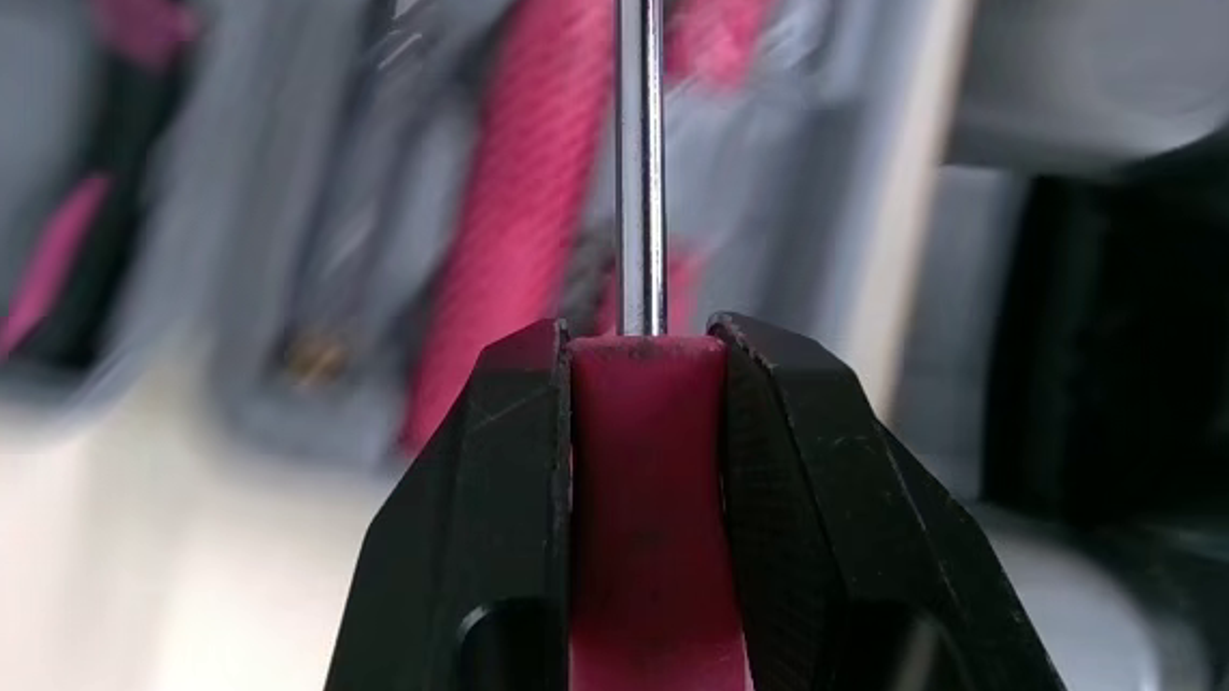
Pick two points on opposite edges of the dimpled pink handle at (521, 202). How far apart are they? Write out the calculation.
True span ≈ 2.3 cm
Endpoints: (467, 189), (579, 217)
Span in pixels = √((579 − 467)² + (217 − 189)²) = 115 px
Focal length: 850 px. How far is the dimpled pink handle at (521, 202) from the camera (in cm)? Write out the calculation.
Depth = focal length × true span / span in pixels = 850 × 2.3 / 115 = 17.0 cm
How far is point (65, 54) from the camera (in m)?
0.137
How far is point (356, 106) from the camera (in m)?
0.156
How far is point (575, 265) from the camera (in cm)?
16.9
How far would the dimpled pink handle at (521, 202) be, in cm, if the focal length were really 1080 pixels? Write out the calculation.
Depth = focal length × true span / span in pixels = 1080 × 2.3 / 115 = 21.6 cm
